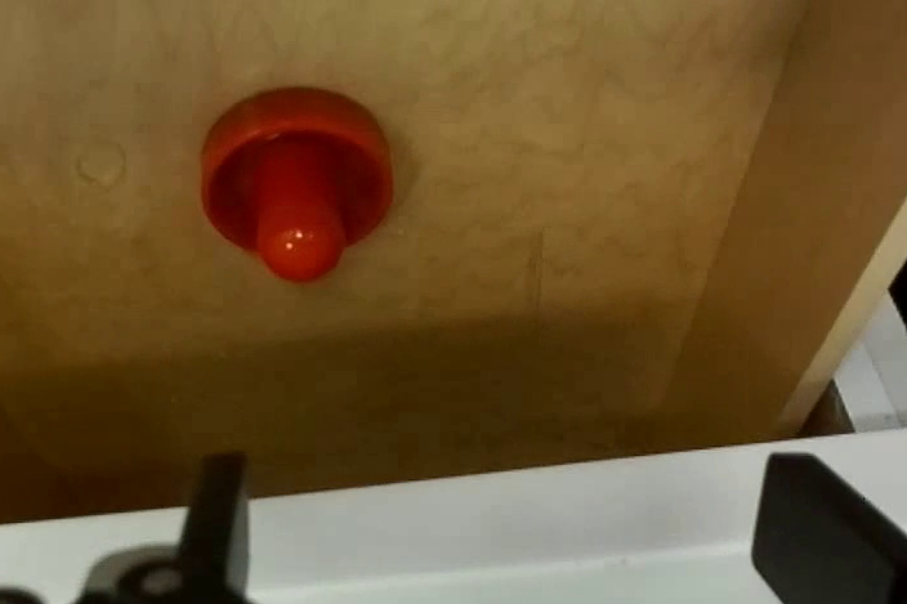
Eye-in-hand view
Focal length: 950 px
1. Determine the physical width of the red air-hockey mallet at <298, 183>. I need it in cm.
Around 7.5 cm.
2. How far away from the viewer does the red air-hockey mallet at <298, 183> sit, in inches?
Around 13.7 in.
